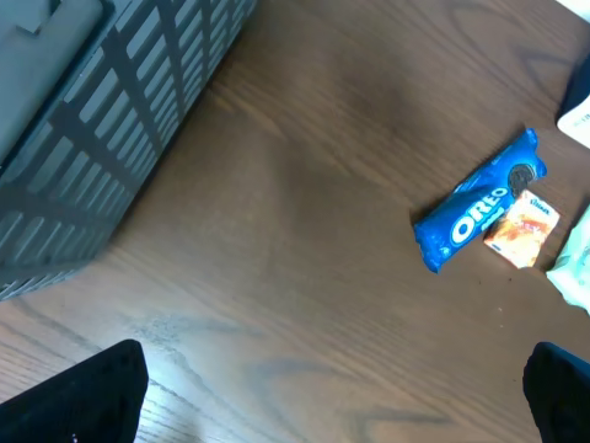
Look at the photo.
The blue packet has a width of 5.3 centimeters.
